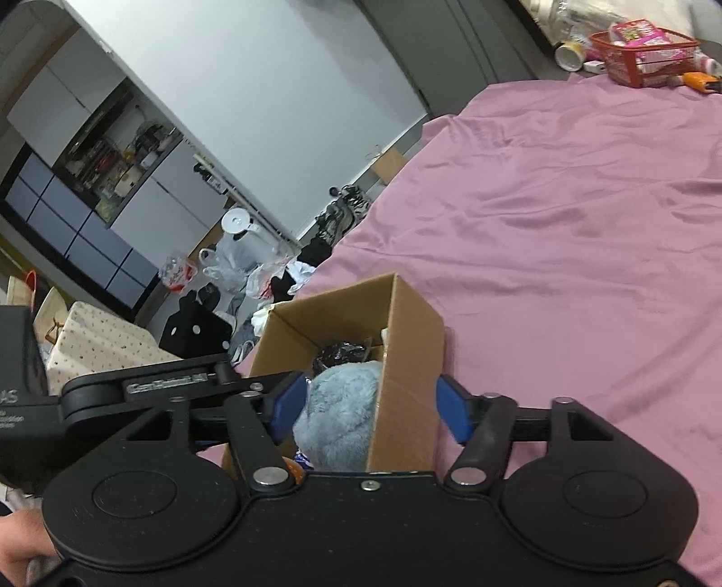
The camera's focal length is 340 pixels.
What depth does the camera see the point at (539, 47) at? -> around 50.1 centimetres
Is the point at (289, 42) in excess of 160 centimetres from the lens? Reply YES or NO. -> NO
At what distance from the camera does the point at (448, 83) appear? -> around 124.4 centimetres
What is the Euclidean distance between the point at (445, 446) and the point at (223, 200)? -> around 248.6 centimetres
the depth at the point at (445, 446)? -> around 25.1 centimetres
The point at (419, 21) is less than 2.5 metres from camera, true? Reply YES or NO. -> YES
